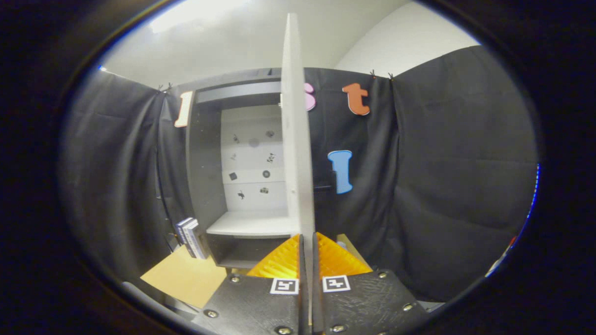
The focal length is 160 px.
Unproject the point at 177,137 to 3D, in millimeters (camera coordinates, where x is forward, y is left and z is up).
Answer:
(818, 789, 229)

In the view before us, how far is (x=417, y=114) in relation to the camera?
0.775 metres

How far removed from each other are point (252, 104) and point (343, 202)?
2.864 ft

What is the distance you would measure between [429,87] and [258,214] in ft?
4.191

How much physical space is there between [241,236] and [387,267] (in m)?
1.227

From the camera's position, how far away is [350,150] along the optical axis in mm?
996

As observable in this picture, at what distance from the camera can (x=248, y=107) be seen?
30.20 inches

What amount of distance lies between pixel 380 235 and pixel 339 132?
983 mm

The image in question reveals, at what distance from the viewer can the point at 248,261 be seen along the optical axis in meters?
0.564

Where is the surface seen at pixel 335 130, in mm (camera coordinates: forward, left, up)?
(973, -231, 272)

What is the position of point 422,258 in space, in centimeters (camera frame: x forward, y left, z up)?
(64.2, -81.0, -68.8)

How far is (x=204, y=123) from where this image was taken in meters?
0.576

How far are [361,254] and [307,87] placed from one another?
4.961 ft

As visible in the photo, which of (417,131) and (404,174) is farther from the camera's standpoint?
(404,174)

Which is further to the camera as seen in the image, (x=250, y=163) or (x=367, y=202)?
(x=367, y=202)

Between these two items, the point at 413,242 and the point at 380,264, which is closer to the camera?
the point at 413,242

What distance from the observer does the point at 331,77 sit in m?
0.951

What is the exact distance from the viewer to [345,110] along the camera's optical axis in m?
0.967

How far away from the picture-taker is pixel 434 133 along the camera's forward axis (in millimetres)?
669

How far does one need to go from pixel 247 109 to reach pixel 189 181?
51.1 centimetres

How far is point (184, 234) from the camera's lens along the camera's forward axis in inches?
24.94
